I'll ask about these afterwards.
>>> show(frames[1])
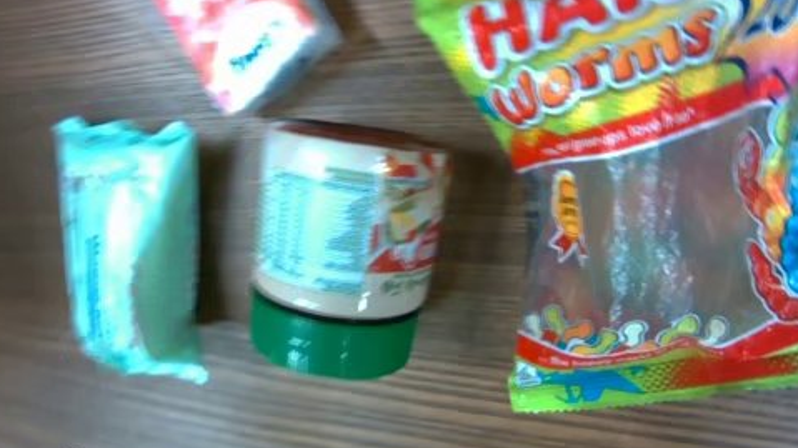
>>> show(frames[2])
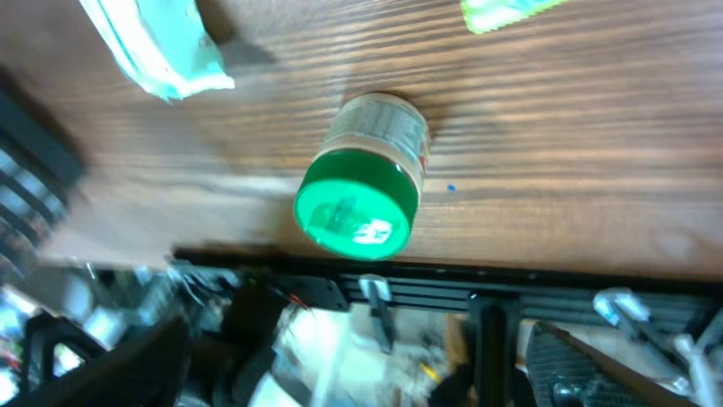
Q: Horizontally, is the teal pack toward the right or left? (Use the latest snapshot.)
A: right
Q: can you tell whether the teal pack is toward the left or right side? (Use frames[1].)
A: left
